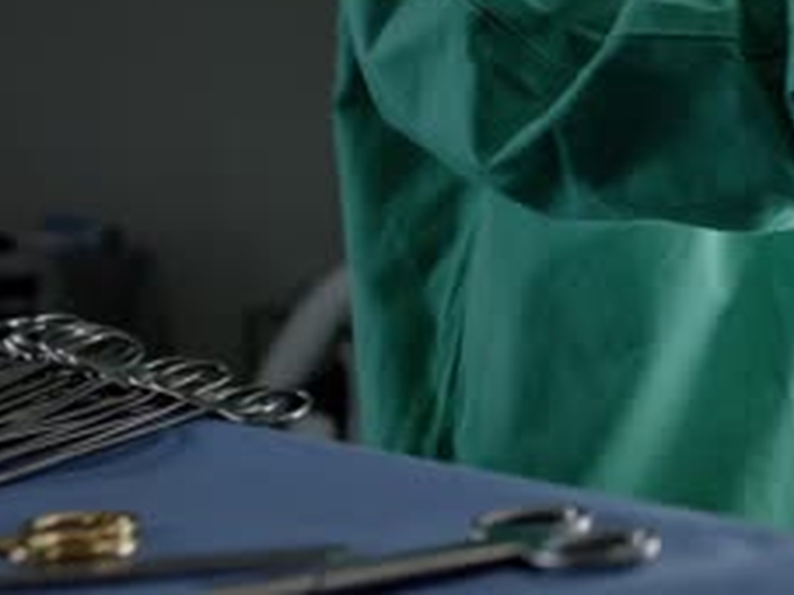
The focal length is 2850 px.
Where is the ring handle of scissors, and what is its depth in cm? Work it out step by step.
Pixel: (564, 537)
Endpoints: (470, 526), (659, 551)
Size in the image = √((659 − 470)² + (551 − 526)²) = 191 px
True size ≈ 6.5 cm
Distance = focal length × true size ÷ size in the image = 2850 × 6.5 ÷ 191 = 97.0 cm
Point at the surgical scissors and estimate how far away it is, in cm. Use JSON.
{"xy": [29, 544], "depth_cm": 100.2}
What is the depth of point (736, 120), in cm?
128.0
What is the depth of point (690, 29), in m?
1.272
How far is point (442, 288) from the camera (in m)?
1.563
